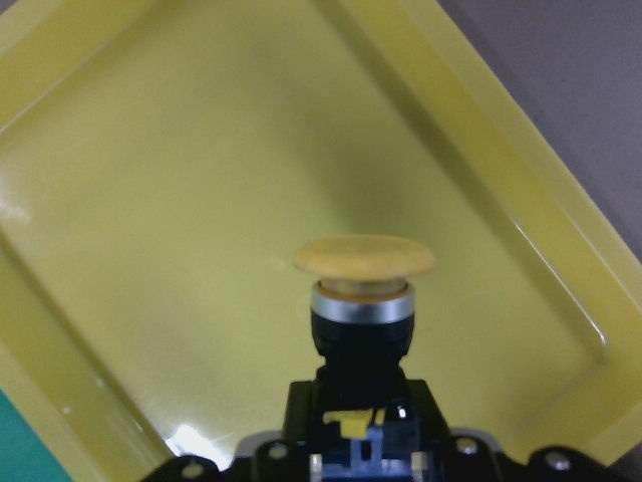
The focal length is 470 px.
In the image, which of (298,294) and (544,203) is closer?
(544,203)

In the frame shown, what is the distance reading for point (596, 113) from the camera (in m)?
0.237

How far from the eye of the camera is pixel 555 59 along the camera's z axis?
0.778 ft

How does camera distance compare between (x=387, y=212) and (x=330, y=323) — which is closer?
(x=330, y=323)

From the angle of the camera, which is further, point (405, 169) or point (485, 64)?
point (405, 169)

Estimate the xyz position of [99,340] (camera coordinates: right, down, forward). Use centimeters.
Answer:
(-11.6, 5.2, 24.2)

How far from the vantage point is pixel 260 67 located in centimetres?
23.8

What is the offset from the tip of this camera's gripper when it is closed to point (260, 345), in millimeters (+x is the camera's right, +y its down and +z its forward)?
(-44, -4, 80)

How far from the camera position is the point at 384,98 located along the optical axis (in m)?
0.237

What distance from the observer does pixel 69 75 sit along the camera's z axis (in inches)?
9.40

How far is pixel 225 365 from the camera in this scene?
24.1 cm

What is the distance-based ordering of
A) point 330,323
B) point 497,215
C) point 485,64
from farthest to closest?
1. point 497,215
2. point 485,64
3. point 330,323

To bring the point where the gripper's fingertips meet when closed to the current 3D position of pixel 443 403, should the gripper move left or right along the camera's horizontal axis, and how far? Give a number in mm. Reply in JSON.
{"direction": "right", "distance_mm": 50}

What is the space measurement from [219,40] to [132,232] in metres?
0.108

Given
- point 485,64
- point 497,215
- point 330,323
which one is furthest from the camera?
point 497,215

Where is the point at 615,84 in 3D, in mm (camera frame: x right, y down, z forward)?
(149, -80, 237)

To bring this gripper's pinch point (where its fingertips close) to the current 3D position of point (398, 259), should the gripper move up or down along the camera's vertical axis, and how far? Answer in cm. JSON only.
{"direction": "up", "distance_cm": 5.2}

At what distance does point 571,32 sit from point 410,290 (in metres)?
0.186

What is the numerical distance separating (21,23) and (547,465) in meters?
0.255

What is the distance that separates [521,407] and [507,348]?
31 millimetres

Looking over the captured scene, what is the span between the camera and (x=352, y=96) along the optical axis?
237mm

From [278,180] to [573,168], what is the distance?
0.151 m

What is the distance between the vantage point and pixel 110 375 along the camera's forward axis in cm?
24.2

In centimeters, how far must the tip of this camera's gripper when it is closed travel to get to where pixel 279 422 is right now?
9.5

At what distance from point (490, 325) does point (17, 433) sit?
0.829 feet

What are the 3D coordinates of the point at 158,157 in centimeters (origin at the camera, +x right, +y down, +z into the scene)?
(-8.4, -4.3, 24.0)

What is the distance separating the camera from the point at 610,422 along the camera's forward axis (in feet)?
0.699
